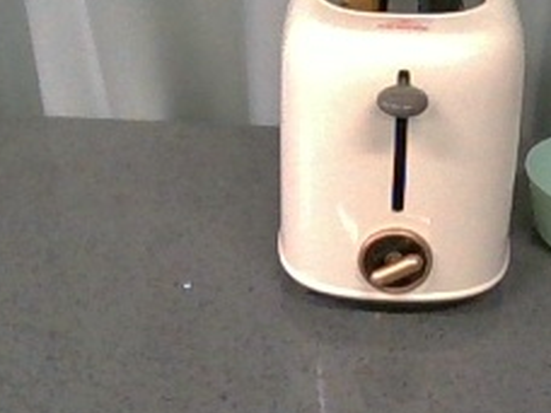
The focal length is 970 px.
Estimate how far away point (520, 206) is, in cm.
66.4
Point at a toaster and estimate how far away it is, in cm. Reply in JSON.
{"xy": [399, 97], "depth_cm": 45.9}
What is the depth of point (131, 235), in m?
0.625
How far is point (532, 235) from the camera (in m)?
0.634
